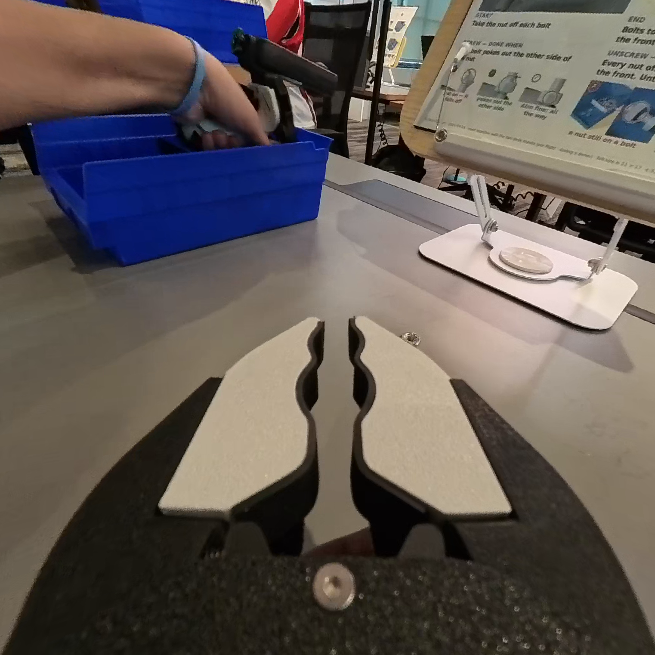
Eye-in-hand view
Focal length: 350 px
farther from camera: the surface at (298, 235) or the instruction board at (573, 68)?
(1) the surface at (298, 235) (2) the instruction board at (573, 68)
1
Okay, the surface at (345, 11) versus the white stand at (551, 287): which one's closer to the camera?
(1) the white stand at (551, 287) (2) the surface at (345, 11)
1
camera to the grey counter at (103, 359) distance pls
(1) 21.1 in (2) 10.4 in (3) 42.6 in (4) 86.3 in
2
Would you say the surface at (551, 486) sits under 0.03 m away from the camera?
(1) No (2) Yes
1
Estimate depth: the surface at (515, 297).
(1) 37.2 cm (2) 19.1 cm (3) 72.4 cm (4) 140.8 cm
1
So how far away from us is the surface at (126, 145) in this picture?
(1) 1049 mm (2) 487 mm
2
